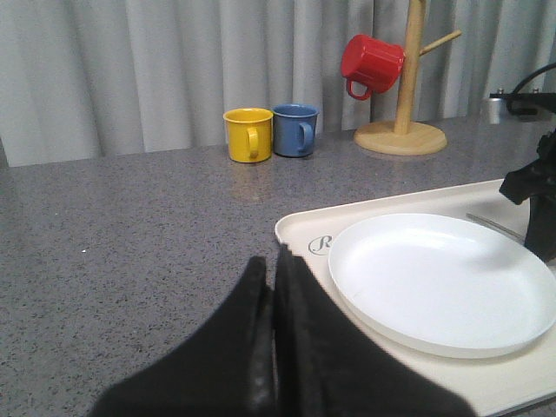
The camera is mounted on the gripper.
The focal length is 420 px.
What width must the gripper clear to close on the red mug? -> approximately 0.090 metres
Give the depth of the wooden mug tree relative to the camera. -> approximately 0.709 metres
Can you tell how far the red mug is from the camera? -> approximately 0.621 metres
